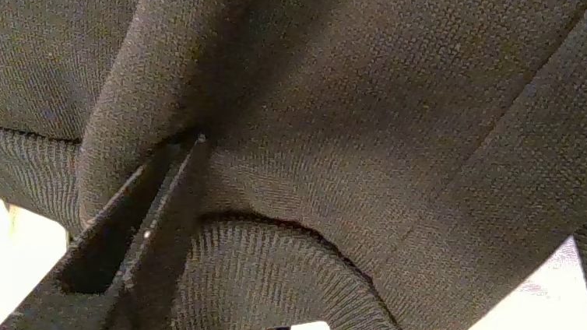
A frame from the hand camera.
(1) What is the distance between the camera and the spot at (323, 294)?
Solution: About 137 millimetres
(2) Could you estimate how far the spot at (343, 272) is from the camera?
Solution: About 133 millimetres
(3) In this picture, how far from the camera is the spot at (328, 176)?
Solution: About 122 millimetres
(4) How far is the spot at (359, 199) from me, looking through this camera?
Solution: About 119 millimetres
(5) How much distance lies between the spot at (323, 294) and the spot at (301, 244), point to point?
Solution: About 16 millimetres
